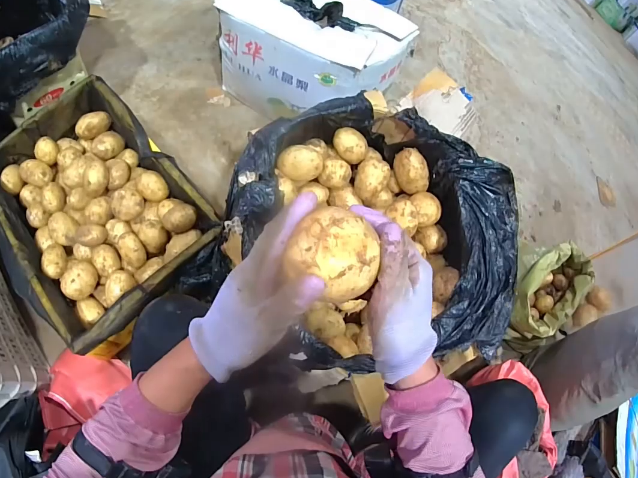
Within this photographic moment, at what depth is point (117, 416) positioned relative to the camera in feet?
0.859

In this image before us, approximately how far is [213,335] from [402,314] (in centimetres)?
15.4

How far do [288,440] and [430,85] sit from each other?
0.698m

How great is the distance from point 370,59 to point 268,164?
0.383m

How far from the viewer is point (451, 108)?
69.0 centimetres

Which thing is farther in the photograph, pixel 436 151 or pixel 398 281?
pixel 436 151

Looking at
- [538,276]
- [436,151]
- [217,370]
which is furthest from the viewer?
[538,276]

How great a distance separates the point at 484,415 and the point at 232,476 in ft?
1.056

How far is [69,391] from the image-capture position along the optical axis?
0.649m

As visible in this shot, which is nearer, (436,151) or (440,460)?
(440,460)

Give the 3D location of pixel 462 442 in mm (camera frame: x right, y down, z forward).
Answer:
(146, 193, 301)

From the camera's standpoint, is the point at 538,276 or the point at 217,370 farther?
the point at 538,276

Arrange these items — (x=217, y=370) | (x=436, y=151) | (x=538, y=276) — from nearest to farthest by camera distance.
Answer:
(x=217, y=370), (x=436, y=151), (x=538, y=276)

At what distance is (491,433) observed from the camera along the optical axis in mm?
398

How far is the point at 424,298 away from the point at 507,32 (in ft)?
7.118

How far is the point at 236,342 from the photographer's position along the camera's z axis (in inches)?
10.96

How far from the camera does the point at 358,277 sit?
0.958ft

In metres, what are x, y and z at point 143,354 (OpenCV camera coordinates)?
(-0.179, 0.118, 0.335)

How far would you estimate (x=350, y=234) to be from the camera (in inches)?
11.30

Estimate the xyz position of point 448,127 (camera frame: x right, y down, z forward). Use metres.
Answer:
(0.262, -0.224, 0.686)

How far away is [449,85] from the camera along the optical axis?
27.37 inches

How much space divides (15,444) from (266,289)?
63.1 centimetres

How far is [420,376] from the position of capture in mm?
300
